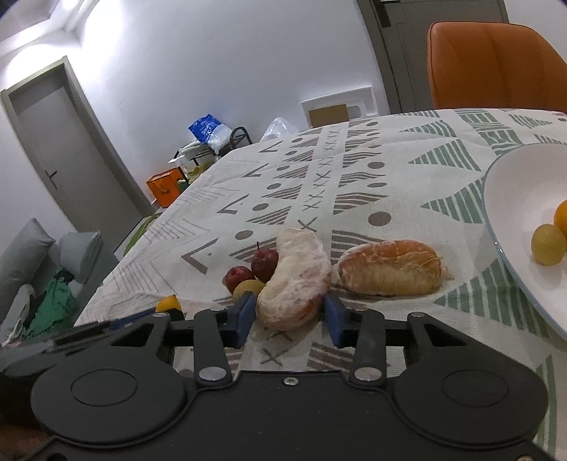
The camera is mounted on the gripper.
| the surface at (387, 77) camera range | 4ft |
| the surface at (264, 187) camera depth | 1ft |
| more distant: the white bowl seen at (510, 199) or the surface at (121, 163) | the surface at (121, 163) |
| depth of the surface at (151, 167) | 8ft |
| the surface at (106, 188) depth estimate | 7ft |
| range to the surface at (290, 51) | 4ft |
